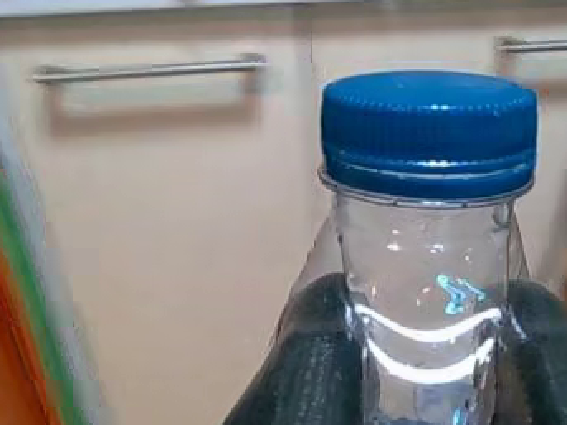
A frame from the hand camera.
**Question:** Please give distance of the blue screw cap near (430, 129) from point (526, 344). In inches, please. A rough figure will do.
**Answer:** 1

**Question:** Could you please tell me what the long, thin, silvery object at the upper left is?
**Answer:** It is a metal handle on a cabinet front.

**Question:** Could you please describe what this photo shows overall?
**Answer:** A clear plastic bottle with a blue cap is in the foreground, with dark gripper fingers around its neck. Behind it are cream-coloured cabinet fronts with horizontal metal handles. Strips of green and orange are visible at the left edge.

